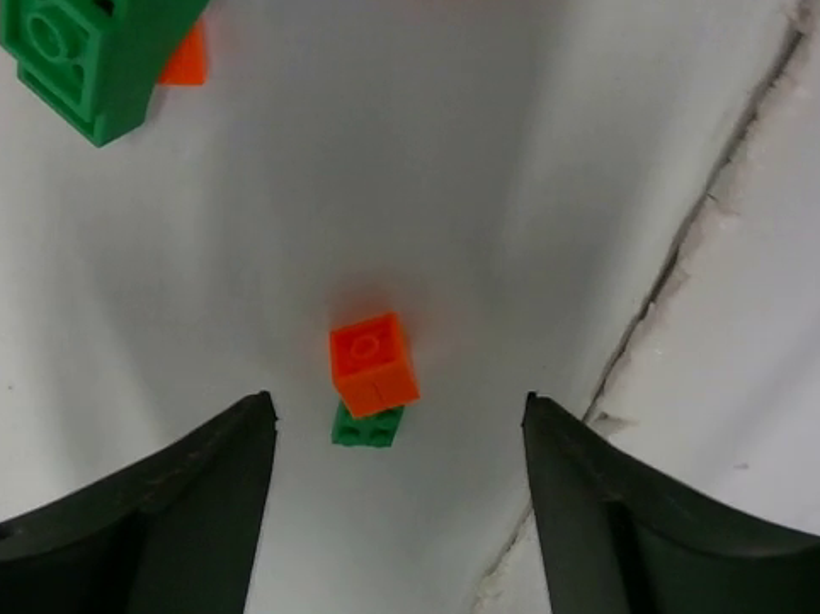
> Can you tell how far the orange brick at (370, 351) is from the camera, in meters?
Somewhere near 0.14 meters.
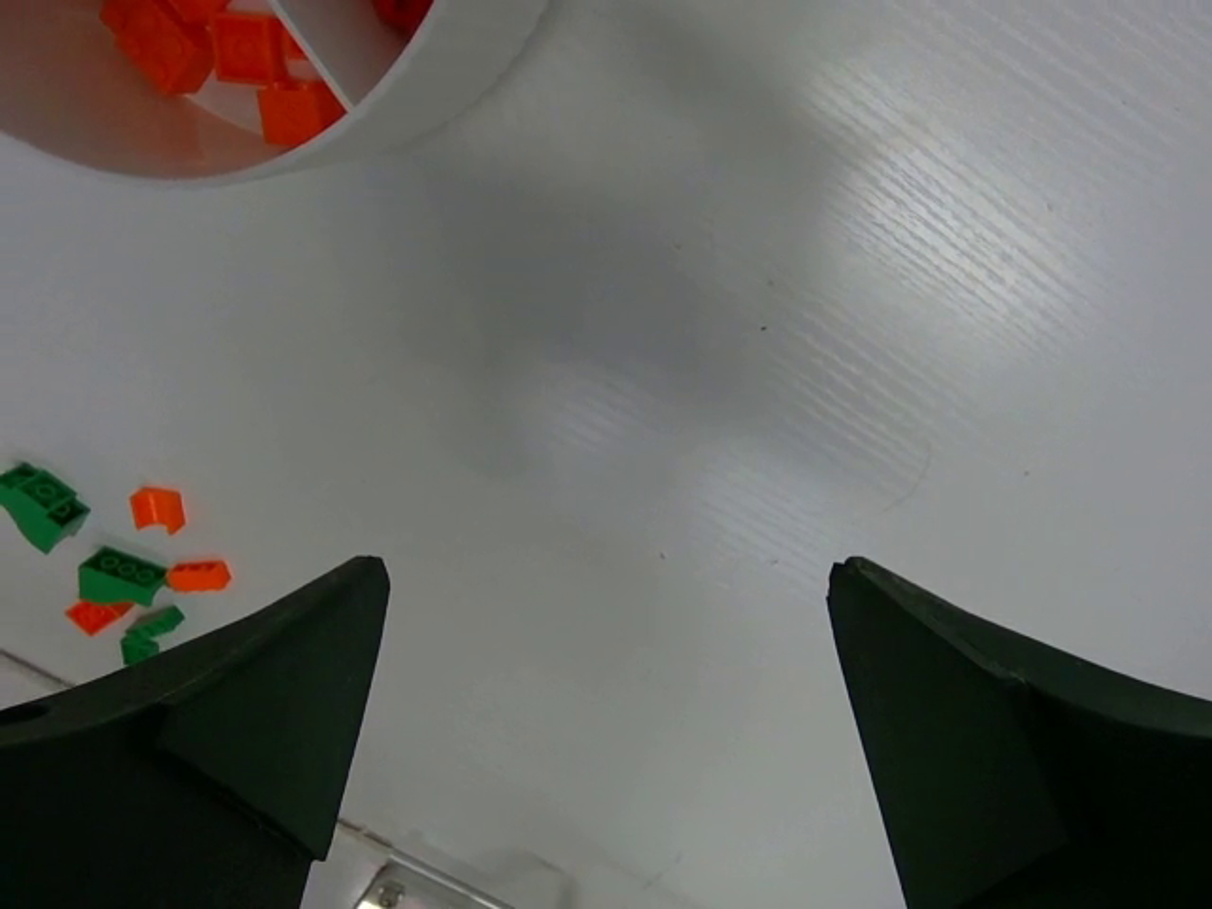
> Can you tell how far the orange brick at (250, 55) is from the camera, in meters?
Somewhere near 0.19 meters.
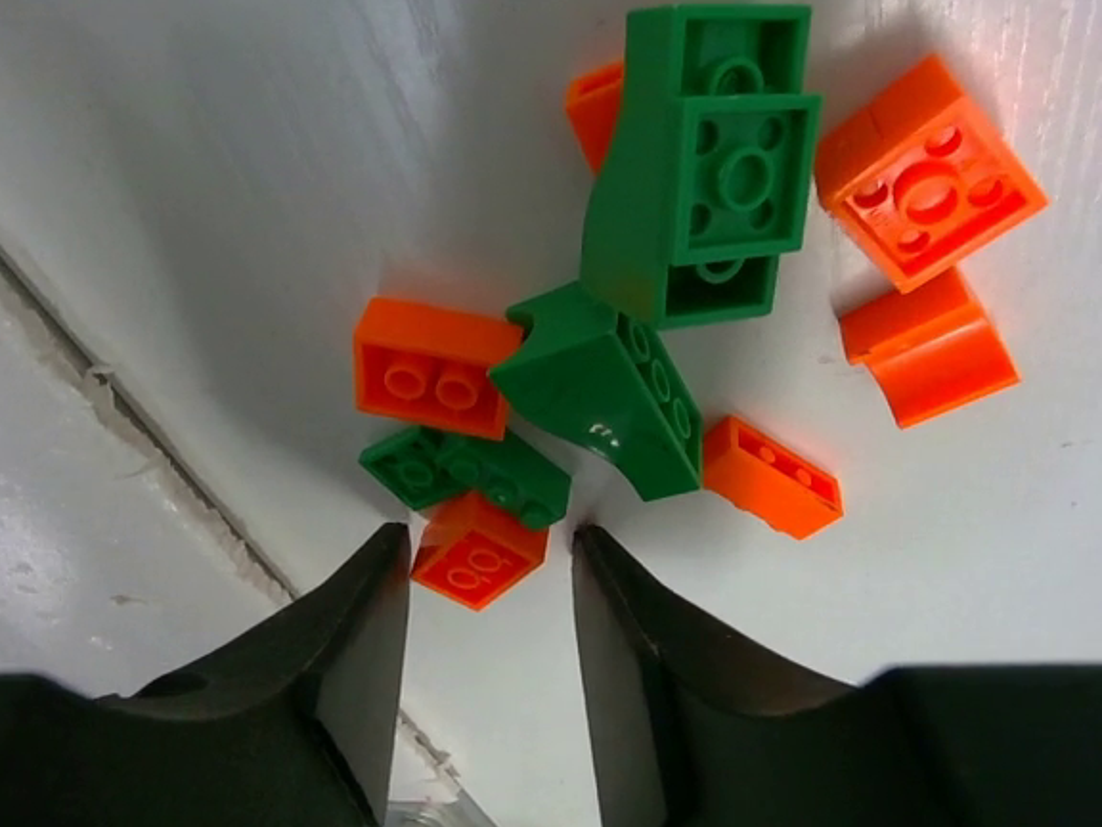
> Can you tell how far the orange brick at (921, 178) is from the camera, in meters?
Somewhere near 0.08 meters.
